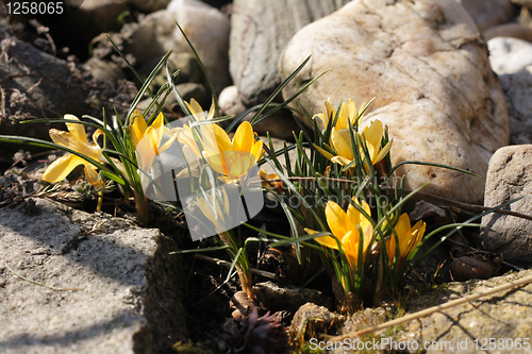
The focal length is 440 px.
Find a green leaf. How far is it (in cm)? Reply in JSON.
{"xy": [204, 71], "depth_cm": 25.7}
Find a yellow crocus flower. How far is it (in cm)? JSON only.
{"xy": [221, 145], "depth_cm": 23.4}
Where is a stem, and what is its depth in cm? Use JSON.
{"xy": [239, 266], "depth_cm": 25.9}
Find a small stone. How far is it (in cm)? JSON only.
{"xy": [287, 297], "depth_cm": 25.8}
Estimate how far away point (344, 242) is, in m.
0.23
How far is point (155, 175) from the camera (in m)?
0.27
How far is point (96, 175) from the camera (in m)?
0.27
